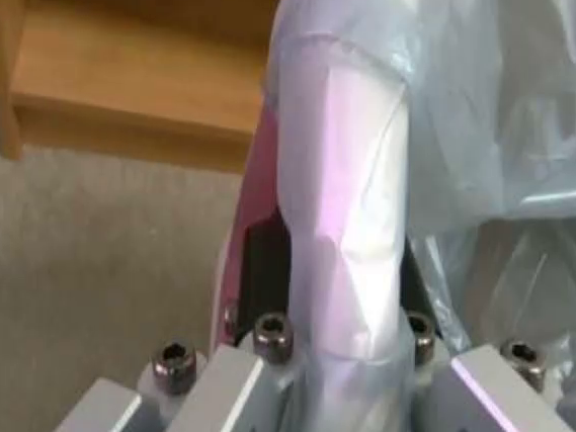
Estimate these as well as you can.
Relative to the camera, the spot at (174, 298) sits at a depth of 45.2 cm.
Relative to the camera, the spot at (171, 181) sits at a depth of 49.9 cm.
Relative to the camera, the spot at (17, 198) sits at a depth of 43.7 cm.
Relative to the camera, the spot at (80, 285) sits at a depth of 42.7 cm.
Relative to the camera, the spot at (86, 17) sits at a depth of 45.9 cm.
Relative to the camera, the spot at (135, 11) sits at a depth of 48.4 cm.
